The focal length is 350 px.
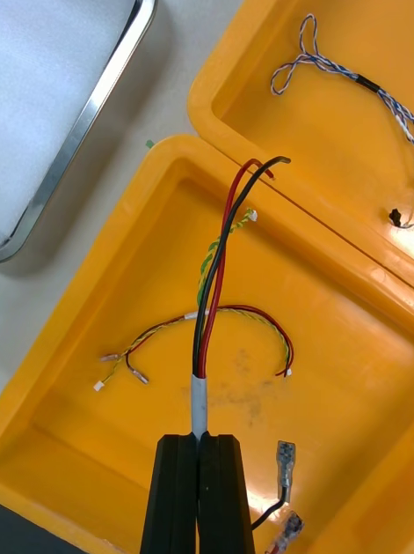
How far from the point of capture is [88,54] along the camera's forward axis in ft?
0.859

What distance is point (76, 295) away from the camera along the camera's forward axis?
23.4 cm

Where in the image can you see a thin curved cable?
[243,309]

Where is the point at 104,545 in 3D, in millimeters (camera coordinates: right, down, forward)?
(-80, 210, 267)

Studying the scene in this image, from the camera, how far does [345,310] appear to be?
0.992ft

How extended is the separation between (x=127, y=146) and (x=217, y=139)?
0.323 ft

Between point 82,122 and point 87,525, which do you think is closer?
point 82,122

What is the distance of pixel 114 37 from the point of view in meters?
0.260

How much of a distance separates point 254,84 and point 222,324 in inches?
7.74

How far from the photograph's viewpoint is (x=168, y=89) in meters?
0.274

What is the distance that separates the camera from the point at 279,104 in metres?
0.274

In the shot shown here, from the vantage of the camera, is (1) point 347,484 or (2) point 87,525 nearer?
(2) point 87,525

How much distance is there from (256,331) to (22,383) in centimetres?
18.7

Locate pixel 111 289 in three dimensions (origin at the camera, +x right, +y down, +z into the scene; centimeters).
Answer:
(-8.2, 1.1, 29.6)

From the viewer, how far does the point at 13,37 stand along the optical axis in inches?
10.23

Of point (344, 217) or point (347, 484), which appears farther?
point (347, 484)

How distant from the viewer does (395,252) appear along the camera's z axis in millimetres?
231

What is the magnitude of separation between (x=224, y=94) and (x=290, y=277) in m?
0.151
